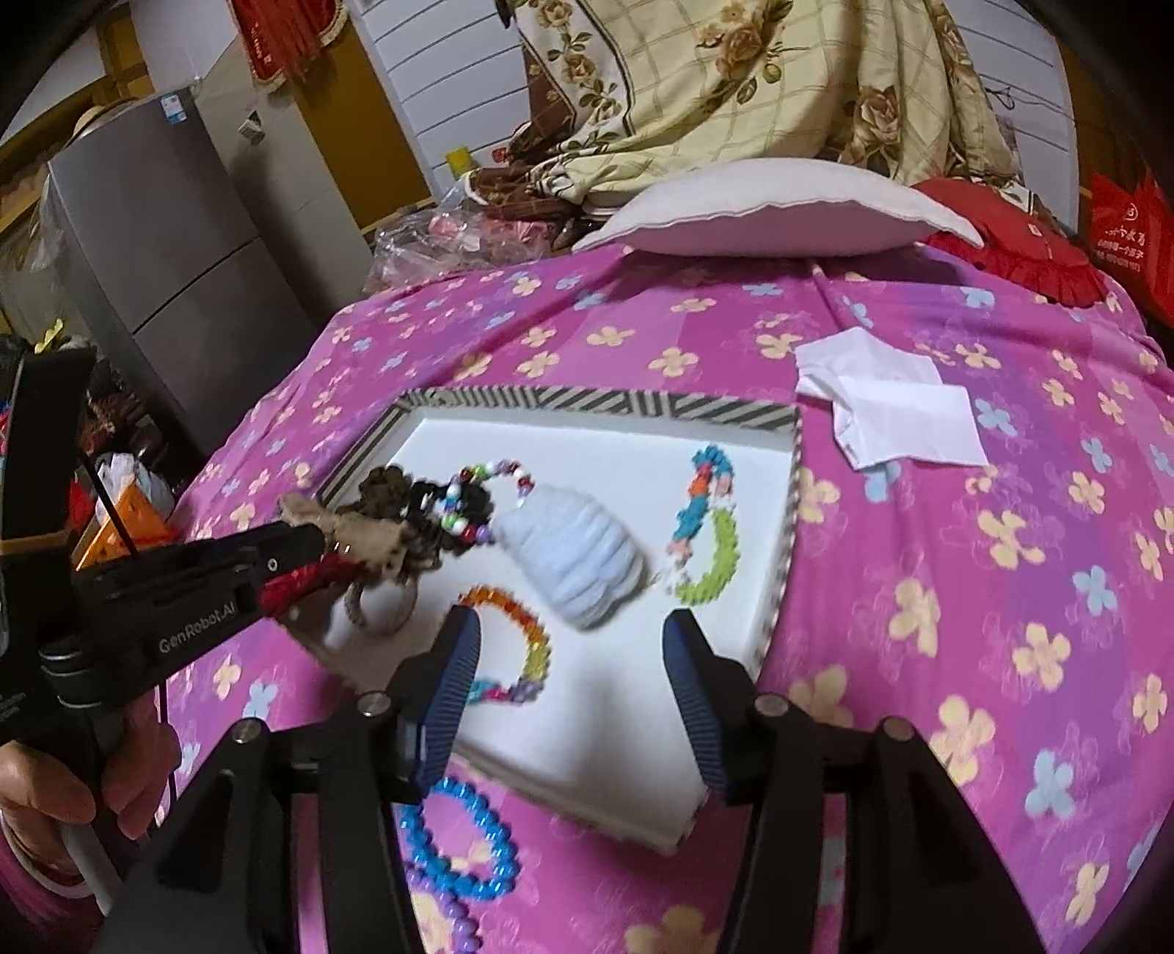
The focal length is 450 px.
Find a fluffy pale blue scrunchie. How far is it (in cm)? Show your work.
Position in the image: (577, 555)
Opposite edges: (531, 582), (612, 515)
Apparent size = √((612 - 531)² + (582 - 515)²) = 105 px
Actual size ≈ 4.8 cm
Distance from the camera = focal length × actual size / apparent size = 450 × 4.8 / 105 = 20.6 cm
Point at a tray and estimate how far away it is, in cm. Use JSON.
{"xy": [596, 750], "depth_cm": 17.7}
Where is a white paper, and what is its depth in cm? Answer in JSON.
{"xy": [890, 402], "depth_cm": 22.5}
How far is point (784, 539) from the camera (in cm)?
19.3
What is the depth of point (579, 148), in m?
0.71
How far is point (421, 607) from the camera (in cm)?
26.0
